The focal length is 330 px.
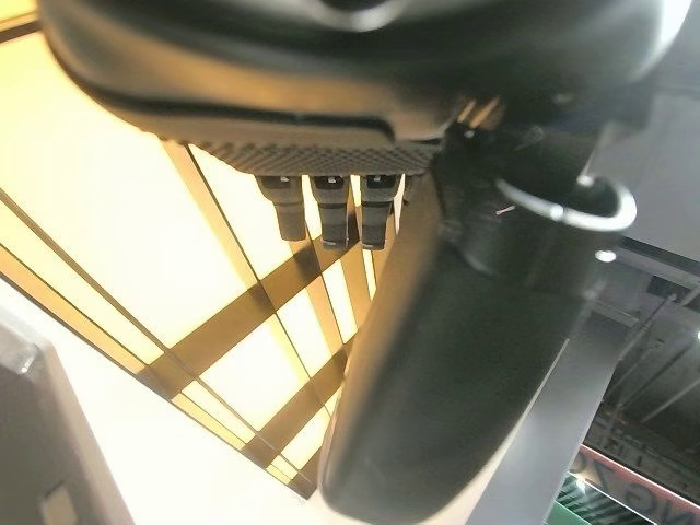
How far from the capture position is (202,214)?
62.1 cm

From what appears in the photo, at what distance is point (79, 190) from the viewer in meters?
0.469

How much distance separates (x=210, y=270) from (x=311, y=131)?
2.294ft

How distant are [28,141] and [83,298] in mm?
234

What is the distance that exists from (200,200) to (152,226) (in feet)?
0.297

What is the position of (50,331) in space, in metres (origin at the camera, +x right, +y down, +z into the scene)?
(-0.409, 0.067, 0.432)

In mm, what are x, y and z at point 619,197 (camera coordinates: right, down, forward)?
(40, -13, 53)

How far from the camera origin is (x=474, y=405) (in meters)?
0.066

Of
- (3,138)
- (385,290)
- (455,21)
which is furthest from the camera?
(3,138)

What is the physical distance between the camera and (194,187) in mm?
586

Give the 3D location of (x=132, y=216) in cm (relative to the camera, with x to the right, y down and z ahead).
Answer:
(-37.4, -10.2, 53.5)

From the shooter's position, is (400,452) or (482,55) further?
(400,452)

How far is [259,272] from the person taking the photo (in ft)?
2.618

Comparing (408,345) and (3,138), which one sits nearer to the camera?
(408,345)

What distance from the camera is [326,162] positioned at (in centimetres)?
7.7

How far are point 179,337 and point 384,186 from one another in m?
0.735

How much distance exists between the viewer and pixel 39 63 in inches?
14.88

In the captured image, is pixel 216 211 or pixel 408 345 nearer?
pixel 408 345

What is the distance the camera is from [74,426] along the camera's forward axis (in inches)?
13.39

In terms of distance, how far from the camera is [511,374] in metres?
0.061

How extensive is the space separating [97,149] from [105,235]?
13.1 centimetres

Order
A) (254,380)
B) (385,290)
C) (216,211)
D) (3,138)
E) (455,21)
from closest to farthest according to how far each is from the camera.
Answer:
(455,21) → (385,290) → (3,138) → (216,211) → (254,380)
